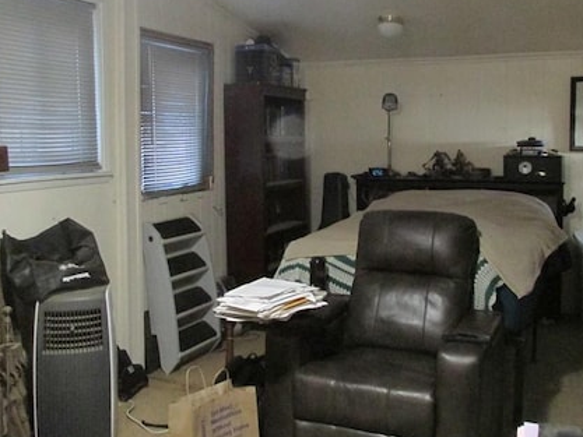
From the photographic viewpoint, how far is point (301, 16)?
4.58 metres

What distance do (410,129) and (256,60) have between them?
60.7 inches

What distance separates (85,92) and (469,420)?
2.49 metres

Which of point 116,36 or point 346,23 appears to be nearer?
point 116,36

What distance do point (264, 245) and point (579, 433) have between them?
135 inches

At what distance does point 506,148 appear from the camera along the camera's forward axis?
509cm

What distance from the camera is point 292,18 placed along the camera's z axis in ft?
15.3

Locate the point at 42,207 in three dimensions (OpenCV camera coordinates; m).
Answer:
(-1.22, -0.06, 3.16)

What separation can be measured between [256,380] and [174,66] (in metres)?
2.19

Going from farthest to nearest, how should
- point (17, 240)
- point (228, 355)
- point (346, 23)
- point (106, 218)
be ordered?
point (346, 23) > point (106, 218) > point (17, 240) > point (228, 355)

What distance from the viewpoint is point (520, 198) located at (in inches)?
165

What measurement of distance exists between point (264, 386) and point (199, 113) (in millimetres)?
2319

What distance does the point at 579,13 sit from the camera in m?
4.12

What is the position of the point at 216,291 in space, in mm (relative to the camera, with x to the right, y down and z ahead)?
(-496, 478, 4242)

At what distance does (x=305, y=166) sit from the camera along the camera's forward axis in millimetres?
5601

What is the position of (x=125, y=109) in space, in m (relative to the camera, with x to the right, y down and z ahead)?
(-0.93, -0.61, 3.54)

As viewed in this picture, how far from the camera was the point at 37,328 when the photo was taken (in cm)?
282

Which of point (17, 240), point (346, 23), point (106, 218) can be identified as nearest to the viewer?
point (17, 240)

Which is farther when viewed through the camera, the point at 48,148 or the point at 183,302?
the point at 183,302

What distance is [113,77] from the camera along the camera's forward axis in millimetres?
3492

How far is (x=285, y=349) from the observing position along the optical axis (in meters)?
2.64

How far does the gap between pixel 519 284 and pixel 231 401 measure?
1377 millimetres

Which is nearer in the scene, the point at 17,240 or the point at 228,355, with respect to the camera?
the point at 228,355
